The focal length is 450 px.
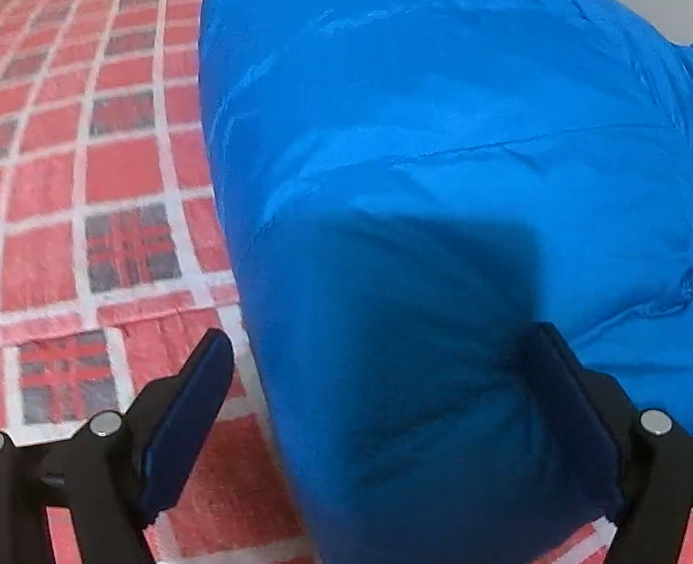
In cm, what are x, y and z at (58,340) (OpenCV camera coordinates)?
(-11.2, 2.6, 14.7)

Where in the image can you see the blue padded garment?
(448, 151)

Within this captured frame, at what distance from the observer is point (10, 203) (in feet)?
0.582

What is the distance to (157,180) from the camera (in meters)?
0.200

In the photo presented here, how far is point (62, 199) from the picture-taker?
18.4 centimetres

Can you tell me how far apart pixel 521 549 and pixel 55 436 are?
0.492 ft

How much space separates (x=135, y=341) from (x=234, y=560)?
0.086m

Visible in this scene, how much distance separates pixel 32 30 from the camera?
0.929 ft

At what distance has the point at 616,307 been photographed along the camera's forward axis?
117mm

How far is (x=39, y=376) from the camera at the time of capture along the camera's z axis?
137 millimetres

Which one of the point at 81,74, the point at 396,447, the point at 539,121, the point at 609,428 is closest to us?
the point at 609,428

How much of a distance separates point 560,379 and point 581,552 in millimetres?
99

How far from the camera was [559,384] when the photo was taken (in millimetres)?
89

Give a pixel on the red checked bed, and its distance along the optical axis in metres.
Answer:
(14, 196), 0.180 metres

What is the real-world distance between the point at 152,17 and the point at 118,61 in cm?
7.8

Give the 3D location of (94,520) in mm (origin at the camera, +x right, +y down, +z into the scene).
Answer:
(-38, 37, 52)

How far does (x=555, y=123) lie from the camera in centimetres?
12.6

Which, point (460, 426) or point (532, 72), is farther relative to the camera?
point (532, 72)

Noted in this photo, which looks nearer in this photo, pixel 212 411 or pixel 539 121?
pixel 212 411
